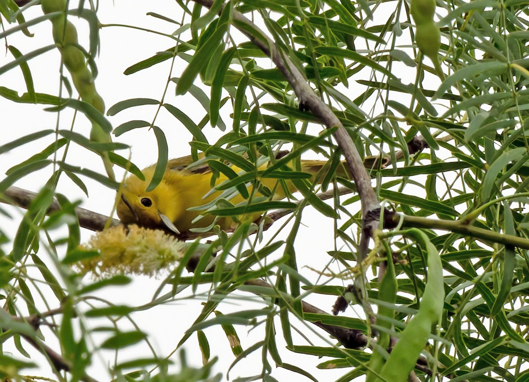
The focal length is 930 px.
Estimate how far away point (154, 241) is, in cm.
36.2
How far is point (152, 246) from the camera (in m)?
0.36
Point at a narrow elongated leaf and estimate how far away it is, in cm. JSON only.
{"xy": [161, 159], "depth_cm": 48.5}
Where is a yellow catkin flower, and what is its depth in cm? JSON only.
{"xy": [132, 252], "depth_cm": 35.3}
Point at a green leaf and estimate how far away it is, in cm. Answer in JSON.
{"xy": [252, 208], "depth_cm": 45.3}
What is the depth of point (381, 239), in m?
0.38
